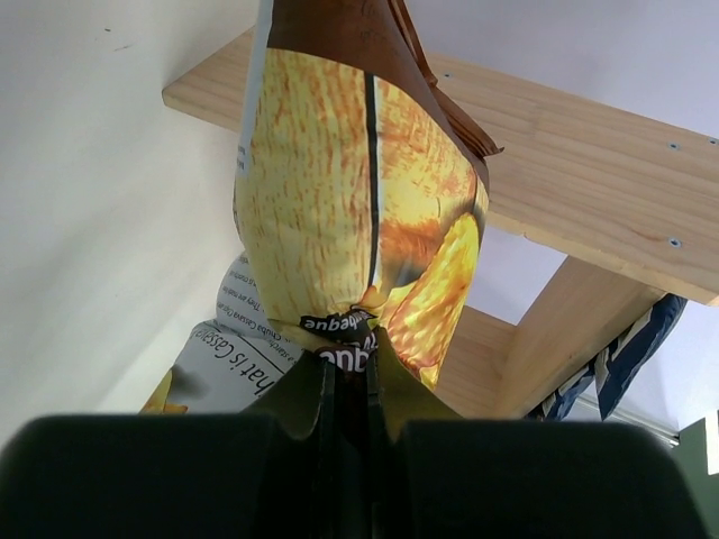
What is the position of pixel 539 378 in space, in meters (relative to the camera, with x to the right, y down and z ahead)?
(0.191, 0.113, 0.467)

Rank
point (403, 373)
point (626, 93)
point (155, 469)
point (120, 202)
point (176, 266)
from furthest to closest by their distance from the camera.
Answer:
point (626, 93) > point (176, 266) > point (120, 202) > point (403, 373) > point (155, 469)

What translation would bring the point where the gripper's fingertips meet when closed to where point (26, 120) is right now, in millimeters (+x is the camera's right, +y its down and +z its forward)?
(-211, -117, 126)

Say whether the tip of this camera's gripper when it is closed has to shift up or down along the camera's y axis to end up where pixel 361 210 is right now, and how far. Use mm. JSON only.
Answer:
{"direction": "up", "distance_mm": 35}

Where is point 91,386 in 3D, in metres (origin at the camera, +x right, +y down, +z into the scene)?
(-0.268, 0.113, 0.431)

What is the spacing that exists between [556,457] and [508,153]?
36.6 centimetres

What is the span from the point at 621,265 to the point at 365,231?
264mm

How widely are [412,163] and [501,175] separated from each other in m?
0.25

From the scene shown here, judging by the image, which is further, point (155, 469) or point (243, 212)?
point (243, 212)

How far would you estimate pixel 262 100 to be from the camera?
0.351 ft

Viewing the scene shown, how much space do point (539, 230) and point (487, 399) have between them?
38.0 cm

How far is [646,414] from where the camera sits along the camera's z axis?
100.3 cm

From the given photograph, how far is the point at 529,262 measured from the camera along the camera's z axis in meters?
0.84

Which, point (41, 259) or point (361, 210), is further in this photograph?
point (41, 259)

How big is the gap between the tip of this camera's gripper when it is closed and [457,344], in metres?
0.56

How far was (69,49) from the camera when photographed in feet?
0.93

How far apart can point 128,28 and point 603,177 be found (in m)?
0.38

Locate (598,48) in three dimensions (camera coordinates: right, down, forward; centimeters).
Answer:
(29.6, -28.1, 54.1)

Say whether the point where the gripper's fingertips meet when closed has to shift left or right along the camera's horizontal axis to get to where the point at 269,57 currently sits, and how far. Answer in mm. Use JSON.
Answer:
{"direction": "left", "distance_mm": 20}

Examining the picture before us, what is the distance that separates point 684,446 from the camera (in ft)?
3.17

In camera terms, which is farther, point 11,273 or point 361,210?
point 11,273

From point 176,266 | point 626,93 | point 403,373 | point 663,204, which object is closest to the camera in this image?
point 403,373

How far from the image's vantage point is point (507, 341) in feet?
2.21

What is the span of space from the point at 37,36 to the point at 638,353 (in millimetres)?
448

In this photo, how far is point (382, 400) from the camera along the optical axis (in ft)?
0.26

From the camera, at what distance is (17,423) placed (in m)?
0.36

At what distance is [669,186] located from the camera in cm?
35.2
